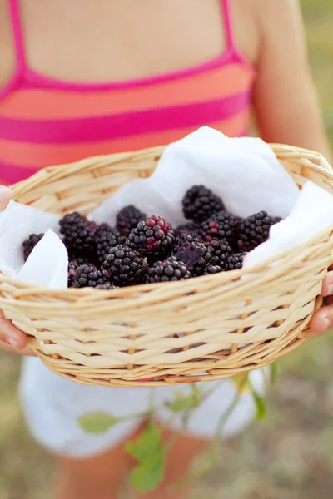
What's the camera depth reading for the blackberry near <78, 234>?
a. 32.0 cm
b. 99.7 cm
c. 18.1 cm
d. 56.4 cm
Answer: d
Please give distance of the ripe blackberry near <151, 236> from the green leaf near <147, 459>.
a. 9.3 cm
b. 16.1 cm
c. 27.7 cm
d. 5.4 cm
Answer: b
Work out how far the white cloth napkin near <214, 171> is from the pile of blackberry near <157, 243>.
a. 6.2 cm
b. 8.7 cm
c. 12.3 cm
Answer: b
Give me the direct distance from the blackberry near <78, 234> to the spot at pixel <134, 407>.
a. 36.9 cm
b. 17.9 cm
c. 76.0 cm
d. 156.7 cm
Answer: b
